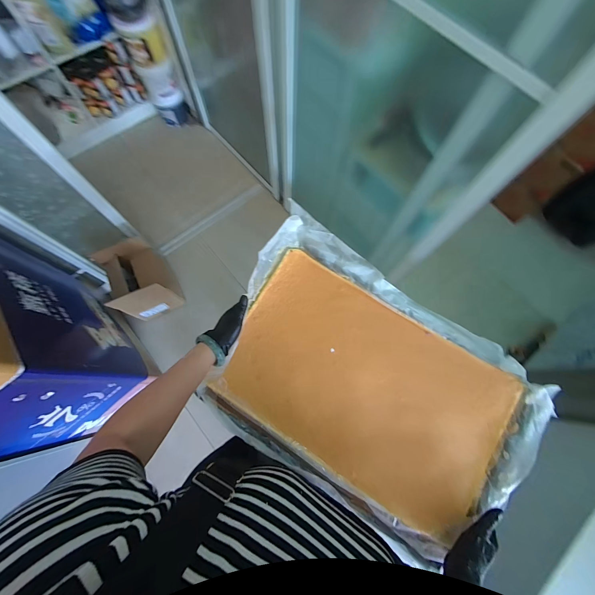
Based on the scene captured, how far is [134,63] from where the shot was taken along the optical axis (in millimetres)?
1681

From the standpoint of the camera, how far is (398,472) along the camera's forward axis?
52.7 centimetres

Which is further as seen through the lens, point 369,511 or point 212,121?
point 212,121

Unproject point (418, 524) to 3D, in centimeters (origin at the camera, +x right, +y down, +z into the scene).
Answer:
(22.4, 41.8, 50.0)

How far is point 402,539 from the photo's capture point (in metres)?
0.505

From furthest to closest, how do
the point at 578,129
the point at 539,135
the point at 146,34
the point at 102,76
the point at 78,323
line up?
the point at 102,76 > the point at 146,34 > the point at 578,129 > the point at 78,323 > the point at 539,135

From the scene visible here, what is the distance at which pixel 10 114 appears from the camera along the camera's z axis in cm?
79.4

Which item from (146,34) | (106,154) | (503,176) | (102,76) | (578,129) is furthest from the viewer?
(106,154)

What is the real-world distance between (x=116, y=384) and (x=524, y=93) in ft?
4.567

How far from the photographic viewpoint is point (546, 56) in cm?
44.9

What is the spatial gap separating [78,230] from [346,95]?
1243mm

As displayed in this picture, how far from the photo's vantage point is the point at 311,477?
514 millimetres

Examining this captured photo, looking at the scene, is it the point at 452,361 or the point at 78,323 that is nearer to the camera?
the point at 452,361

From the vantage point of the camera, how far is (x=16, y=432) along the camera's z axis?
75.1cm

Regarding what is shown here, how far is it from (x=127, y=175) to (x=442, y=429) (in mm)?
2460

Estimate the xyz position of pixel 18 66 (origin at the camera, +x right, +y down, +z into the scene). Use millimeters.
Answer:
(-1498, -1242, 1456)

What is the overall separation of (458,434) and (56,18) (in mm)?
2502

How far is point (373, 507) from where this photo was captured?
0.507 m

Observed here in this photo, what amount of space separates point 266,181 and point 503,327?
5.423 ft

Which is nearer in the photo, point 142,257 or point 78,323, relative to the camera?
point 78,323

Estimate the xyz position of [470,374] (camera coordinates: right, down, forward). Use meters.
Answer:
(0.353, 0.157, 0.552)

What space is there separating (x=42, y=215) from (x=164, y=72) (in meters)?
1.229

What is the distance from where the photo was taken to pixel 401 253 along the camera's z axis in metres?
1.107
